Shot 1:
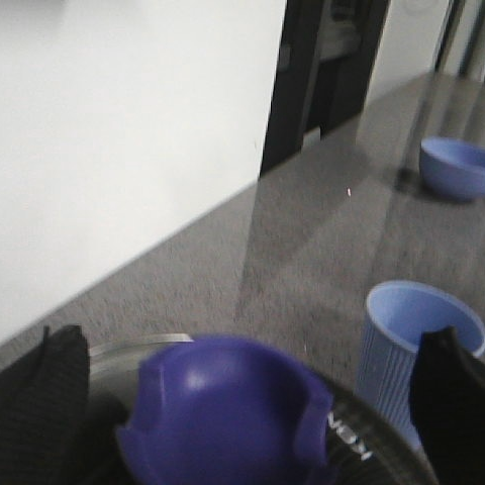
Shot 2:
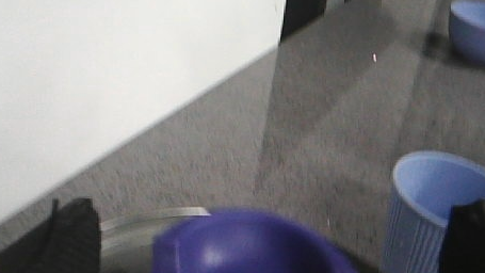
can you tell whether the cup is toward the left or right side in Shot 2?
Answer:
right
